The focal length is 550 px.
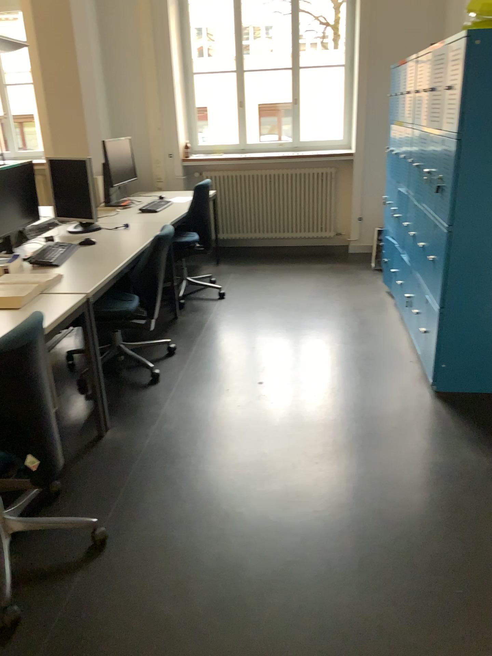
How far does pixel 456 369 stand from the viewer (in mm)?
2764

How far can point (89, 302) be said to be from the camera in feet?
8.48

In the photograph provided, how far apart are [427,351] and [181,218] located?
253cm

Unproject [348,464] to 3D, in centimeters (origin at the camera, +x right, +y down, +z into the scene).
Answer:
(45, 63, 240)

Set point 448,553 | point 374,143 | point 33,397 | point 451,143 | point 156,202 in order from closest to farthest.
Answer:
point 33,397 < point 448,553 < point 451,143 < point 156,202 < point 374,143

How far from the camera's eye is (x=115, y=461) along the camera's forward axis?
2.48m

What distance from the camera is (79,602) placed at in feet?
5.80

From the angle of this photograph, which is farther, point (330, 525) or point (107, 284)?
point (107, 284)

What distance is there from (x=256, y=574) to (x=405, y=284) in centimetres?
214

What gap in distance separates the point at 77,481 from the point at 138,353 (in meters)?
1.33

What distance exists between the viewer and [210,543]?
1983 mm

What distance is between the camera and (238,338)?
374 cm

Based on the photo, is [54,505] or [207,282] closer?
[54,505]

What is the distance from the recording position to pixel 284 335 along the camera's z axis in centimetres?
375

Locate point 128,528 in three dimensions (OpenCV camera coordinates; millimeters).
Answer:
(-443, 784, 2068)

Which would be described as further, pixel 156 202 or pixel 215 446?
pixel 156 202

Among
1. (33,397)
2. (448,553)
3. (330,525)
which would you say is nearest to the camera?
(33,397)

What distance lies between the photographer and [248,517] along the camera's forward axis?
2.10 meters

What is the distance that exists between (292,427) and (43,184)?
234cm

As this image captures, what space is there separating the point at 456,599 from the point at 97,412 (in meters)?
1.79

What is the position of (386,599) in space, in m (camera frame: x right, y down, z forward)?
(0.45, 0.88, 1.73)

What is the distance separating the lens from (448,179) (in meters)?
2.38

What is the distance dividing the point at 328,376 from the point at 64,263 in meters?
1.61
